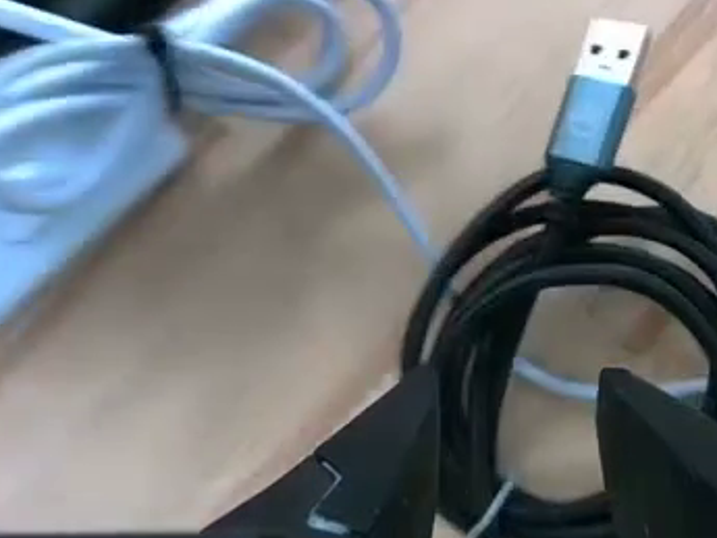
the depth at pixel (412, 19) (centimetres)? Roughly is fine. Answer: 17 cm
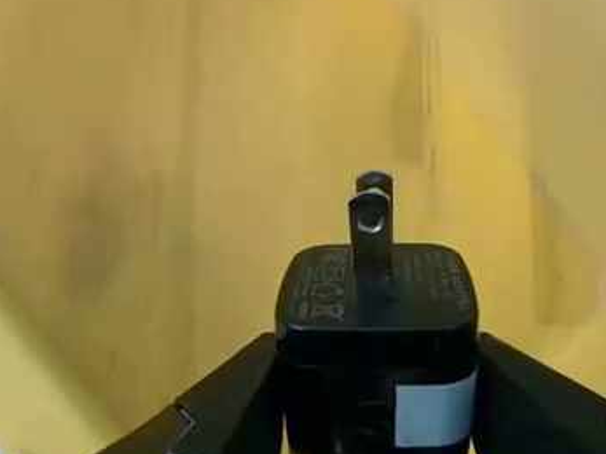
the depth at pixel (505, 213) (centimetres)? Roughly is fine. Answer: 21 cm
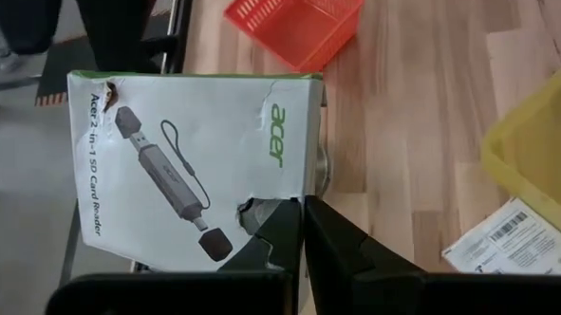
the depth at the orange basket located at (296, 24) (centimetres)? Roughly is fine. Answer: 43 cm
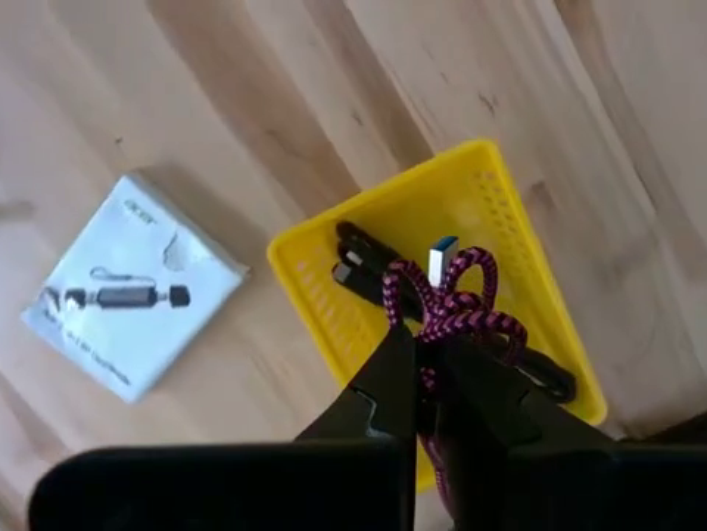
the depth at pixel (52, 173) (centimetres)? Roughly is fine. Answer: 29 cm
